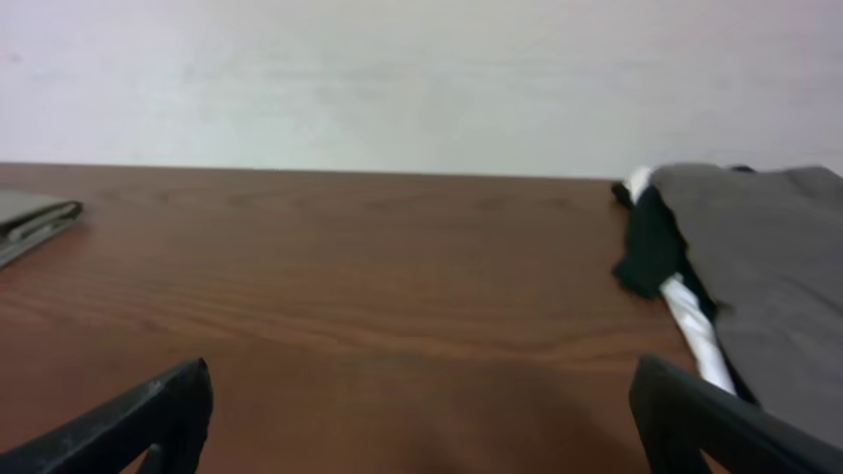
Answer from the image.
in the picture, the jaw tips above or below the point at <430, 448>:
above
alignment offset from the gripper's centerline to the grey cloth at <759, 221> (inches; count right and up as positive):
+12.0, -3.0
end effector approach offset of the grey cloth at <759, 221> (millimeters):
281
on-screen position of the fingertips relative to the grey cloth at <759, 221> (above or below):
below
